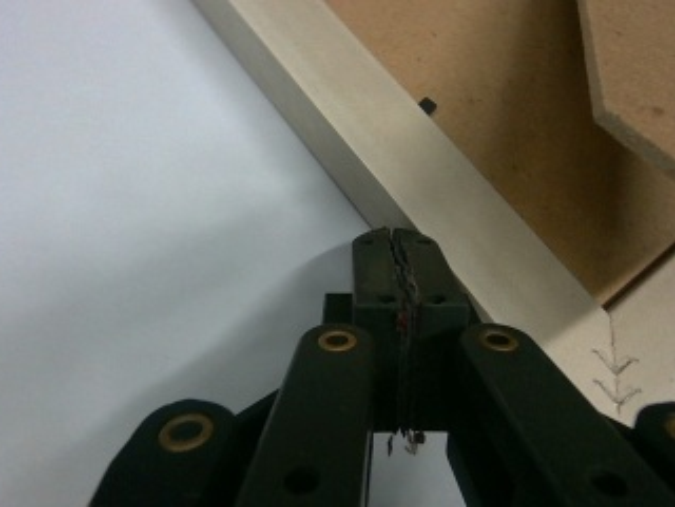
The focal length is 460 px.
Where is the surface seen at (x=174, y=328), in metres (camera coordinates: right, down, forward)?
(-0.038, 0.017, 0.107)

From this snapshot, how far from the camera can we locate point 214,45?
143 millimetres

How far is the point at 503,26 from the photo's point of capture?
163mm

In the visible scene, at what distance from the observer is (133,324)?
107 mm

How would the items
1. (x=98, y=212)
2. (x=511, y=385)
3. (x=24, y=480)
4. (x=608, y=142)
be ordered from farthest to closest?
(x=608, y=142) > (x=98, y=212) > (x=24, y=480) > (x=511, y=385)

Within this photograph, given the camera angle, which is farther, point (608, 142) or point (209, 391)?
point (608, 142)

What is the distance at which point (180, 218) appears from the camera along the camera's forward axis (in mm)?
119

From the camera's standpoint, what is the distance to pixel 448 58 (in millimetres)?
150

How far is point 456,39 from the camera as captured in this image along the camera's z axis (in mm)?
156

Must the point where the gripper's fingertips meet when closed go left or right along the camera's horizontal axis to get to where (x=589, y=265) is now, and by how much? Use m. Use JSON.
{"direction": "right", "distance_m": 0.060}

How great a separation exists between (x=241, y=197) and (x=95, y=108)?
5.0cm

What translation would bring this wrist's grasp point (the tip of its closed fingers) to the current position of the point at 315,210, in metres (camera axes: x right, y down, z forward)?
(-0.018, -0.019, 0.009)

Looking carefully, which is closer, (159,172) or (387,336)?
(387,336)

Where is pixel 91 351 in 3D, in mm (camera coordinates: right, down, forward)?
(-55, 22, 104)

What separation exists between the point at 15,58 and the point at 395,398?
0.14 metres

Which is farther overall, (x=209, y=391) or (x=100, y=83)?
(x=100, y=83)

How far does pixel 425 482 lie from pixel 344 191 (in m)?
0.07

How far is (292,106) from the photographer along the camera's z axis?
12.9 centimetres

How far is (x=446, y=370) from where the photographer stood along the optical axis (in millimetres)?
78

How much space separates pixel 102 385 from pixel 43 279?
3.0 centimetres

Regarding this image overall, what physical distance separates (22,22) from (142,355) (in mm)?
111

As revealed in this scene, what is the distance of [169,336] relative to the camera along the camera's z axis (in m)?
0.11

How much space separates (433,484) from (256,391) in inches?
1.66

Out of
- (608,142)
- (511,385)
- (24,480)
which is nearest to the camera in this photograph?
(511,385)

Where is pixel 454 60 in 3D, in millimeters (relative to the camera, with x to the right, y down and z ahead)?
(39, -64, 150)

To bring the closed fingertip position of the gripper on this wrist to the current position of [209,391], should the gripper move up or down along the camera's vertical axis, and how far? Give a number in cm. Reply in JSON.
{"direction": "down", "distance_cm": 2.3}

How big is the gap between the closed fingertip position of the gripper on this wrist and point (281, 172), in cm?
4.3
